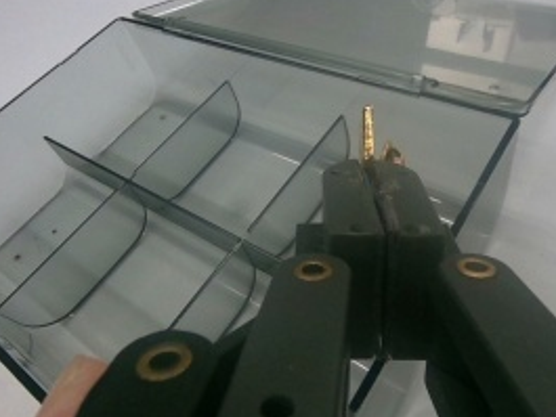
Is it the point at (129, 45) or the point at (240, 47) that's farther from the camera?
The point at (129, 45) sits farther back.

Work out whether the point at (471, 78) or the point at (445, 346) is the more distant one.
The point at (471, 78) lies farther out.

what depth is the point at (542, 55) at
18.7 cm from the camera.

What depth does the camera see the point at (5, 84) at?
30.3 cm or so.

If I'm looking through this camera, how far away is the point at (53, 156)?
I'd estimate 21.0 cm.

